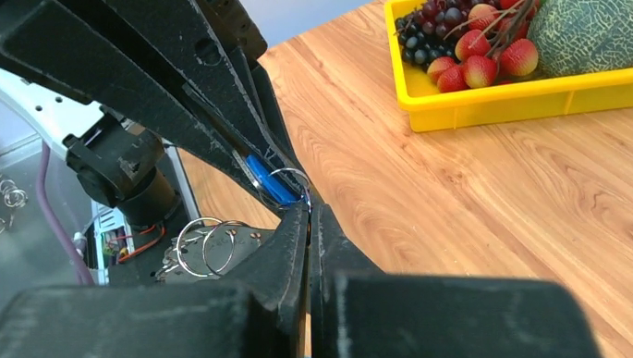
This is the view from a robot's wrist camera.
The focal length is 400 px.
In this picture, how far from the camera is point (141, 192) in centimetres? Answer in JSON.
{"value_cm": 43.2}
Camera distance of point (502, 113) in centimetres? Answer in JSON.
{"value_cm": 46.3}
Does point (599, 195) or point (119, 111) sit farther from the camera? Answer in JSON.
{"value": "point (599, 195)"}
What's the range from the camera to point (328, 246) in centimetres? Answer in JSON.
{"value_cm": 9.9}
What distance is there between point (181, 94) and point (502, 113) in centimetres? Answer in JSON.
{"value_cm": 42.3}
